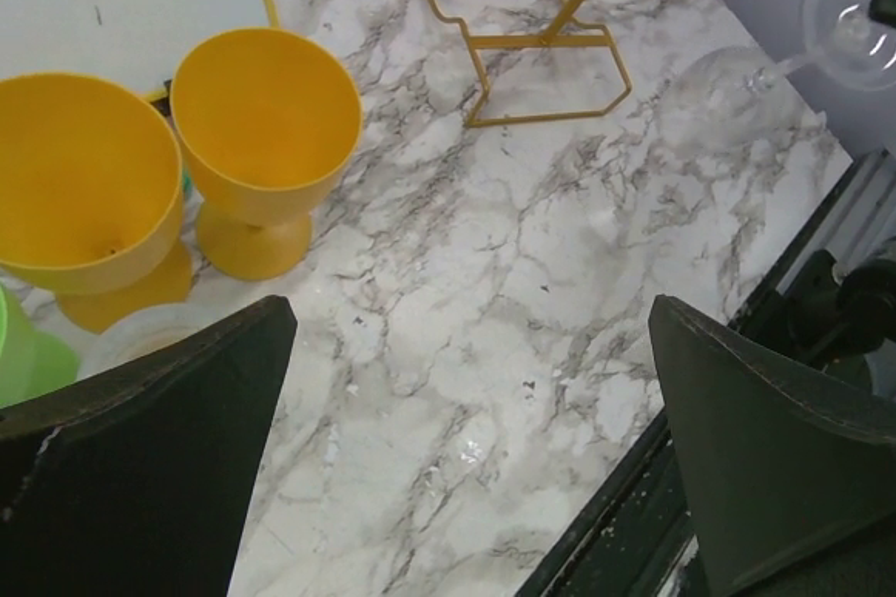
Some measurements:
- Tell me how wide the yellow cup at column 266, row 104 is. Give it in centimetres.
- Maybe 7.8 cm.
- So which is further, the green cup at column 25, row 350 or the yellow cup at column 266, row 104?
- the yellow cup
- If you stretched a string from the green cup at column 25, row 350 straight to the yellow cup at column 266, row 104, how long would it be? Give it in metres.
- I'd say 0.161 m.
